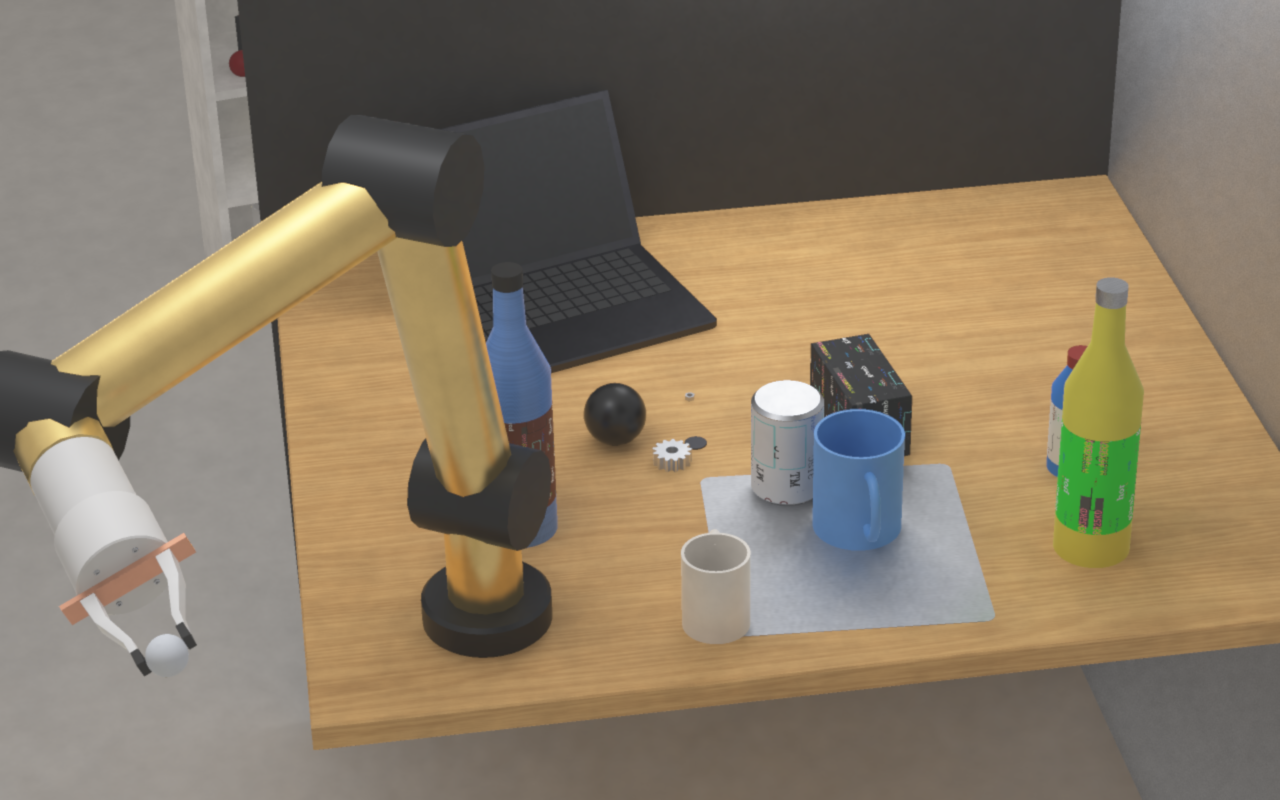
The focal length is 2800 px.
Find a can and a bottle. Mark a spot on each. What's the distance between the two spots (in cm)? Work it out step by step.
Can: at (784, 441), depth ≈ 282.1 cm
Bottle: at (1099, 441), depth ≈ 268.7 cm
Gap in the image plane ≈ 29.6 cm
Depth gap = 282.1 - 268.7 = 13.4 cm
Straight-line distance = √(gap in the image plane² + depth gap²) = √(29.6² + 13.4²) = 32.5 cm
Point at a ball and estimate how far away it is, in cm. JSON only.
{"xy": [167, 655], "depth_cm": 211.6}
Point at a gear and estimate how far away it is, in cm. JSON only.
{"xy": [672, 455], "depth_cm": 292.5}
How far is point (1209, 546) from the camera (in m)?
2.794
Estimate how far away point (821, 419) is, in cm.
283.3
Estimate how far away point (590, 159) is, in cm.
328.4
